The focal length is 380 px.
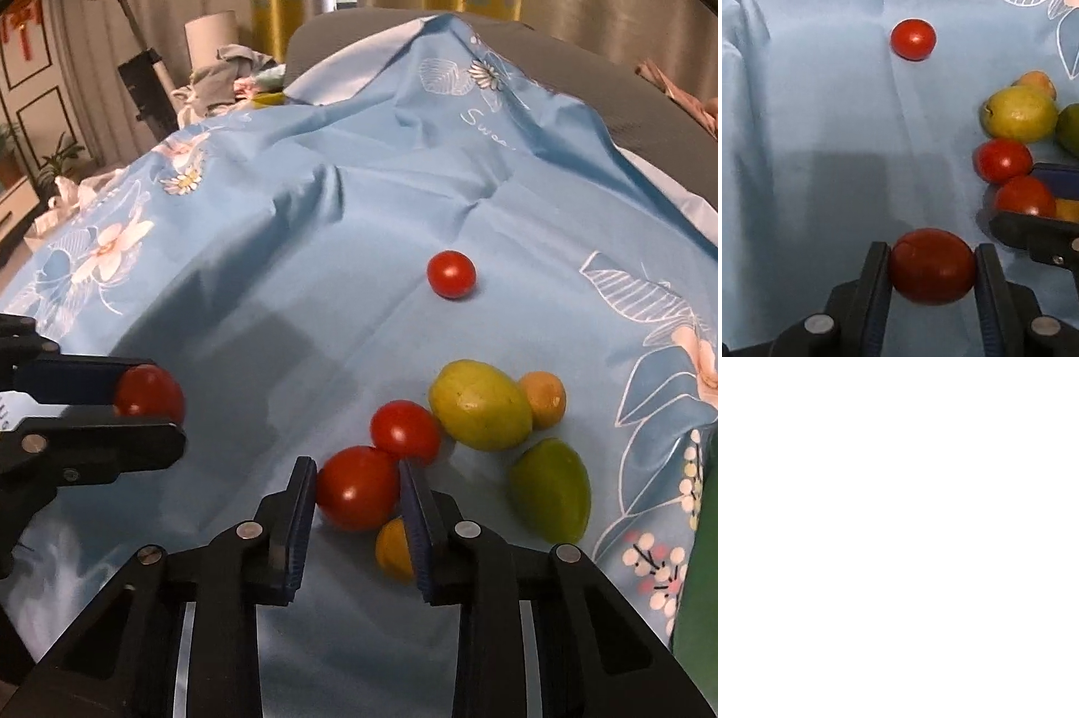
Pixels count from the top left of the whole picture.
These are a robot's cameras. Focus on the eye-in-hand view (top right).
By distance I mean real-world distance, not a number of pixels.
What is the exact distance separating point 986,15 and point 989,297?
0.790 feet

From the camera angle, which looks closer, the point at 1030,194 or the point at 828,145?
the point at 1030,194

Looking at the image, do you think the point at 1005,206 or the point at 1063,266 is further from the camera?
the point at 1005,206

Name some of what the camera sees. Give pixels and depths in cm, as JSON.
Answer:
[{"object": "red tomato", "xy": [932, 266], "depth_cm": 10.6}, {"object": "blue floral cloth", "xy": [723, 141], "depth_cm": 14.9}]

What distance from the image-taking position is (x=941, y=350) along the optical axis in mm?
147

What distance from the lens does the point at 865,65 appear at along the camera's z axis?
22.6cm

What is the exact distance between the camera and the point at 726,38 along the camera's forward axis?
0.566ft

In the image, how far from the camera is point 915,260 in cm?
10.7

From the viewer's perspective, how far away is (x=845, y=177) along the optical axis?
18.5 centimetres

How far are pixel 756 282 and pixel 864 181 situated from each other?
0.078m

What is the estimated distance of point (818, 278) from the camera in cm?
15.6

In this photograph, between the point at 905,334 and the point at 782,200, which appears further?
the point at 782,200

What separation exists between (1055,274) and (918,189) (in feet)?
0.271

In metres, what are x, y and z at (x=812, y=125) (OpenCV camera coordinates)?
(-0.048, -0.028, 0.196)

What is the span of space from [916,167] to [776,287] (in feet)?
0.311

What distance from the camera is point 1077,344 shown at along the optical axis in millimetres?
67

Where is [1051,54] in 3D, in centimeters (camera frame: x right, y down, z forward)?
(11.9, -9.9, 26.7)

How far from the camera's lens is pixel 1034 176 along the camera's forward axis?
175 mm
